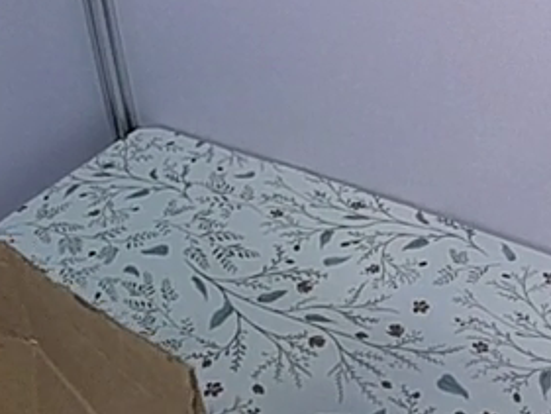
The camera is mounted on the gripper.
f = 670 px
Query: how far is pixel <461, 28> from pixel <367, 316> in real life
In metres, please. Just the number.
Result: 0.290
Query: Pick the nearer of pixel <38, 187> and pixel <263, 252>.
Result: pixel <263, 252>
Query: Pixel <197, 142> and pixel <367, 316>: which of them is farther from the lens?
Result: pixel <197, 142>
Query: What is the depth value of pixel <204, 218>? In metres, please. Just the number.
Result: 0.772
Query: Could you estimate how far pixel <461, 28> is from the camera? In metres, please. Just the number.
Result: 0.617
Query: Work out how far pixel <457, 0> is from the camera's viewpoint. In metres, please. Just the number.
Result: 0.605
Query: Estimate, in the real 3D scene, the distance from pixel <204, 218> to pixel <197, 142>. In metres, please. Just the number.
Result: 0.180
